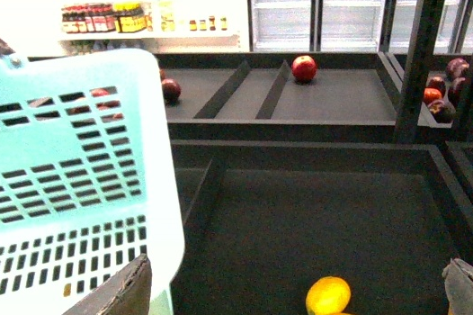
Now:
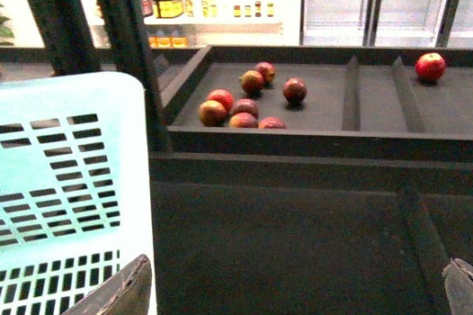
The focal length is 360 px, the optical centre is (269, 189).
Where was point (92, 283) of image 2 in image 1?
[117, 244]
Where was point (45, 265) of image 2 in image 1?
[75, 231]
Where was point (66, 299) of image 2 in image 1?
[96, 258]
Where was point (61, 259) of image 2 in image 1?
[89, 226]
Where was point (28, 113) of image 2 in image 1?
[57, 87]
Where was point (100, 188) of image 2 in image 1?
[121, 158]
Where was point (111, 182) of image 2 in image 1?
[130, 151]
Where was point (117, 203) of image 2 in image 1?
[136, 172]
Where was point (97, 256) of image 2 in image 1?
[120, 222]
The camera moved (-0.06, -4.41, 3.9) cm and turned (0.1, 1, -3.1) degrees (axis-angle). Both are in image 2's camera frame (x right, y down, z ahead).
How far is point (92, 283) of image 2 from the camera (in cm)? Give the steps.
In image 1: (117, 244)
Lens distortion: small
Corrected for the turn = (117, 244) rotated by (-0.1, -1, 3.1) degrees = (107, 237)
Disparity in y = 237 - 283 = -46 px
Pixels from centre = 237 - 189 = 48 px
Depth = (focal length · move down - pixels from centre · move ahead) / disparity = (360 · (-4.41) - 48 · 3.9) / (-46) = (-1587.6 - 187.2) / (-46) = -1774.8 / (-46) = 38.6 cm
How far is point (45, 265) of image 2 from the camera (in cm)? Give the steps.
In image 1: (75, 231)
Lens distortion: small
Corrected for the turn = (75, 231) rotated by (-0.1, -1, 3.1) degrees = (65, 221)
Disparity in y = 221 - 265 = -44 px
Pixels from centre = 221 - 189 = 32 px
Depth = (focal length · move down - pixels from centre · move ahead) / disparity = (360 · (-4.41) - 32 · 3.9) / (-44) = (-1587.6 - 124.8) / (-44) = -1712.4 / (-44) = 38.9 cm
